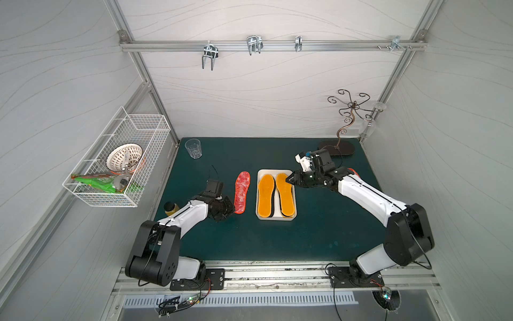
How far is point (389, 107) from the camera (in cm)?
101.6
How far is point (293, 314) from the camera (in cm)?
68.7
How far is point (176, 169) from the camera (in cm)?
109.8
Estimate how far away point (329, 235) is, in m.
0.888
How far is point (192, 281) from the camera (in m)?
0.641
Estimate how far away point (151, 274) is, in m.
0.420
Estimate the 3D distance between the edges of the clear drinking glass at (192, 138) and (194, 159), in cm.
12.0
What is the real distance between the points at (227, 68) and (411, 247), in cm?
93.6
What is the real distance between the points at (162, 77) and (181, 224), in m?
0.771
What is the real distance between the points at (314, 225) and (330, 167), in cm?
35.0
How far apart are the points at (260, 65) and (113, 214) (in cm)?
87.5
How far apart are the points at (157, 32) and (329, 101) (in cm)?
80.7
